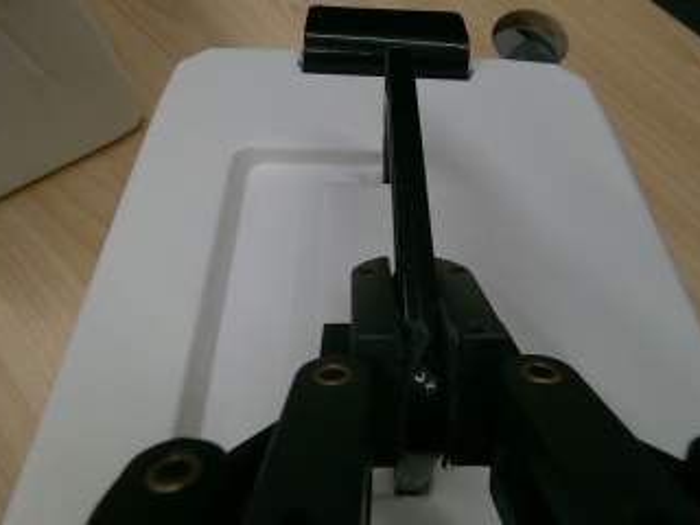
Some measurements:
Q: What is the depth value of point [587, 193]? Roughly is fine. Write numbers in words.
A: Seventeen centimetres
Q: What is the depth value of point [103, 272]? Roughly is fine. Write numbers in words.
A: Fourteen centimetres
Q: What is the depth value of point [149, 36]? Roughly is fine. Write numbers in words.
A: Thirty-one centimetres
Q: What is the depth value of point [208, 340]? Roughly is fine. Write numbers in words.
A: Fourteen centimetres
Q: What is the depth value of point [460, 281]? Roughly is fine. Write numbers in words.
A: Nine centimetres
